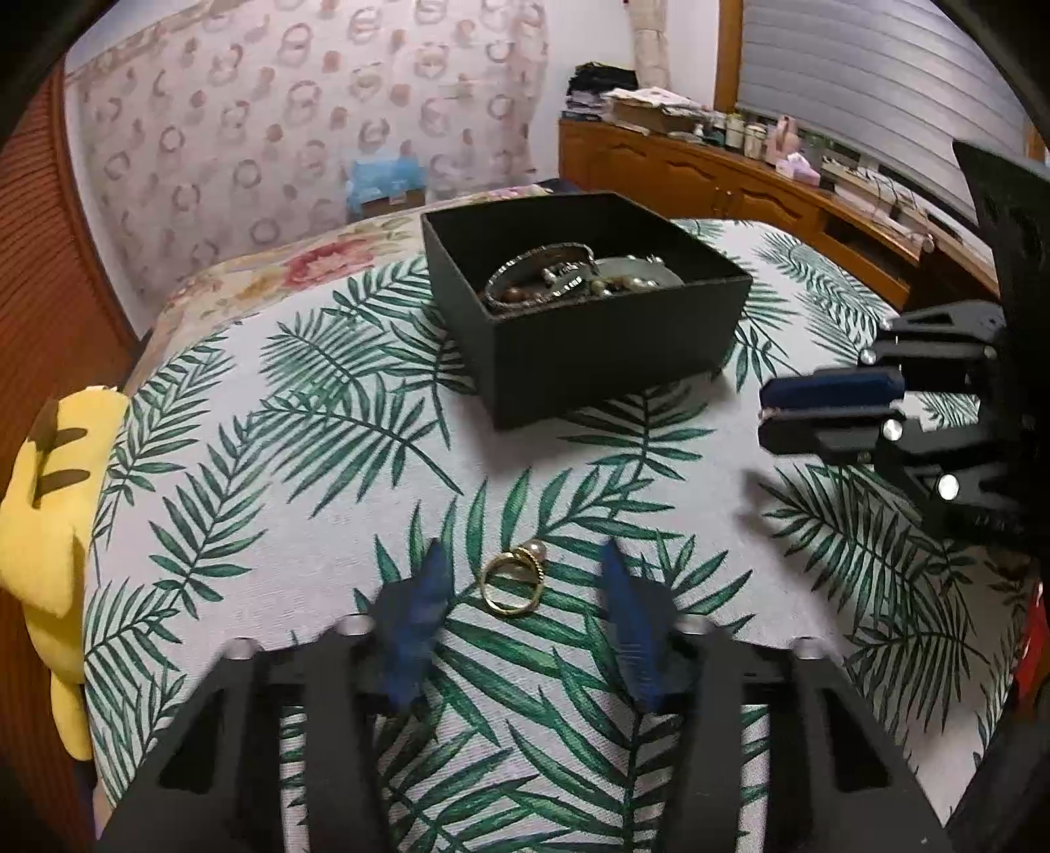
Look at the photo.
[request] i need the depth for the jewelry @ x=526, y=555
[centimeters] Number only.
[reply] 13.0
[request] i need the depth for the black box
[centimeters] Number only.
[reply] 14.6
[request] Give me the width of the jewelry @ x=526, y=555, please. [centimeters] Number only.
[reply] 2.2
